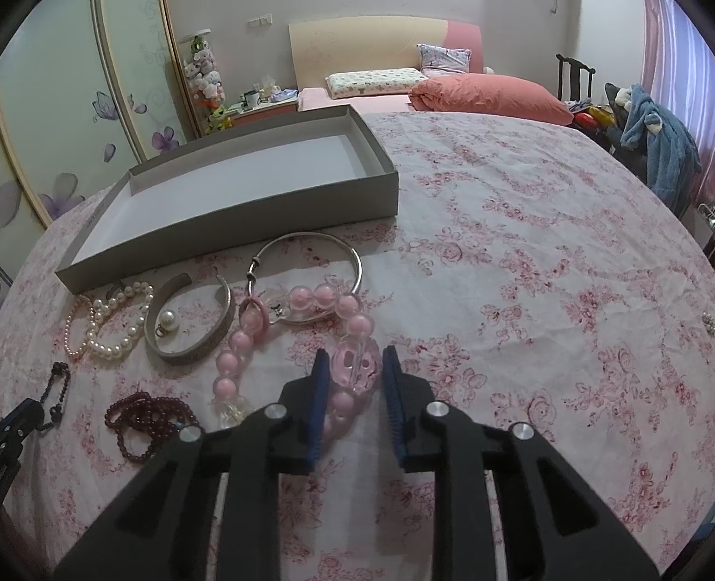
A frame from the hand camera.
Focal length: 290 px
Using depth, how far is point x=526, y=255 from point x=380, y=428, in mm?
142

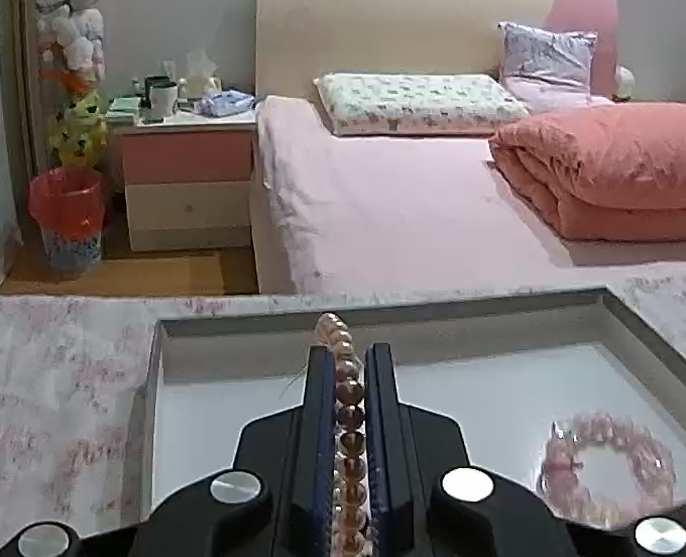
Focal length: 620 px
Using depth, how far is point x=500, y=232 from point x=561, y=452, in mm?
1057

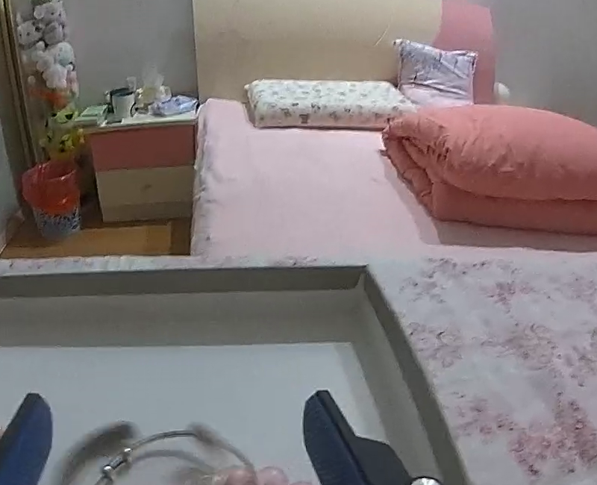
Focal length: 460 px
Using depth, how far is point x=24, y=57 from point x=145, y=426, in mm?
2016

